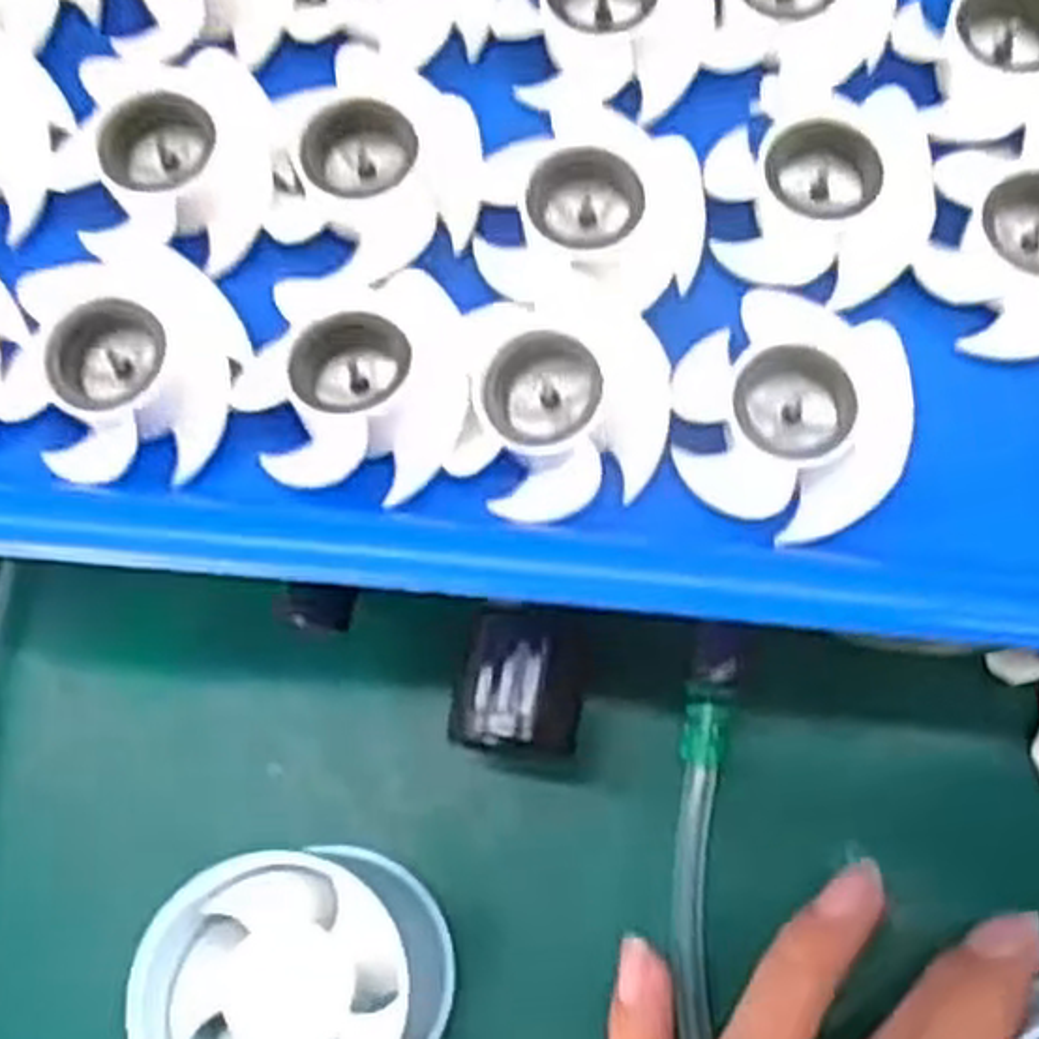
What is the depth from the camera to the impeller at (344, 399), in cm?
24.7
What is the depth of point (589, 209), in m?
0.248
